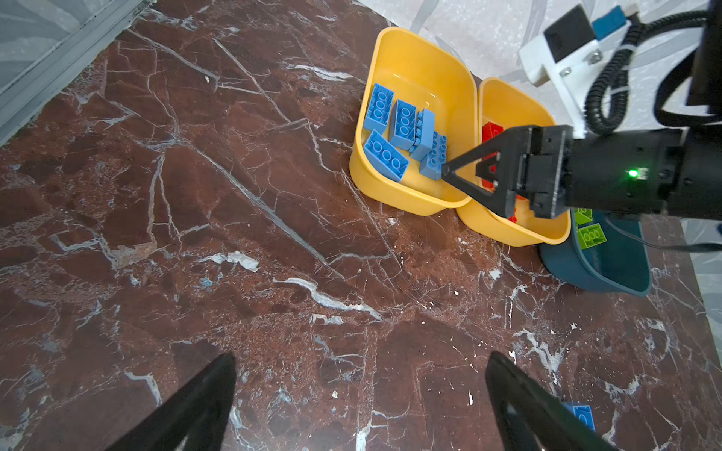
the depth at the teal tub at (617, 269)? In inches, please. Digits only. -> 16.5
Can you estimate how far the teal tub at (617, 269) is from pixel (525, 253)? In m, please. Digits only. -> 0.164
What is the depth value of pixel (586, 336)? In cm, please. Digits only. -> 39.4
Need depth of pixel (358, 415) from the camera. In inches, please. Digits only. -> 10.0
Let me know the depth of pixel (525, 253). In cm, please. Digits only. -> 40.4
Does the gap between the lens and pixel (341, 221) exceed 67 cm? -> No.
